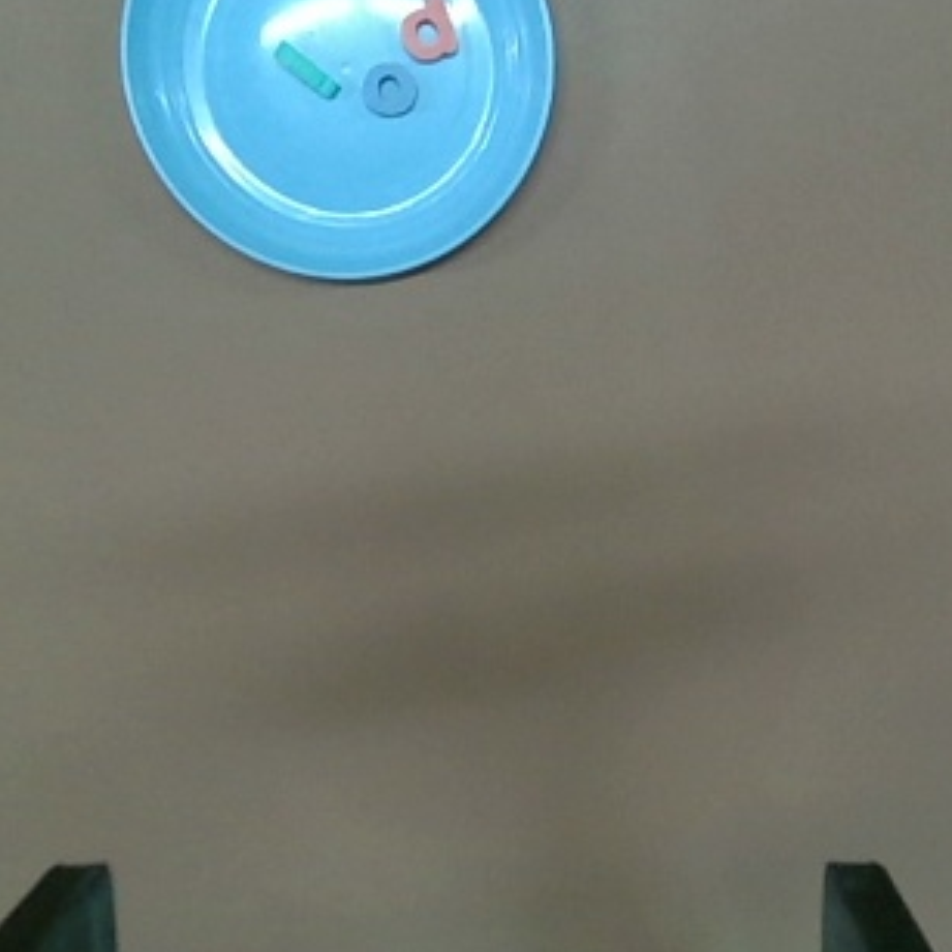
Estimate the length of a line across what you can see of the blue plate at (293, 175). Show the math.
Real size ≈ 20.1 cm
Edge pixels: (119, 57), (556, 57)
Apparent size = 556 - 119 = 437 px
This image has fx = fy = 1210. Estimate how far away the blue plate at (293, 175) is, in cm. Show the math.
Depth = focal length × real size / apparent size = 1210 × 20.1 / 437 = 55.7 cm
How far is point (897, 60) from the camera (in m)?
0.591
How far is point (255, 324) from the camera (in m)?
0.601
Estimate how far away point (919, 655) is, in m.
0.660
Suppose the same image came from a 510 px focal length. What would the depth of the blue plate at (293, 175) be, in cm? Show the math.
Depth = focal length × real size / apparent size = 510 × 20.1 / 437 = 23.5 cm
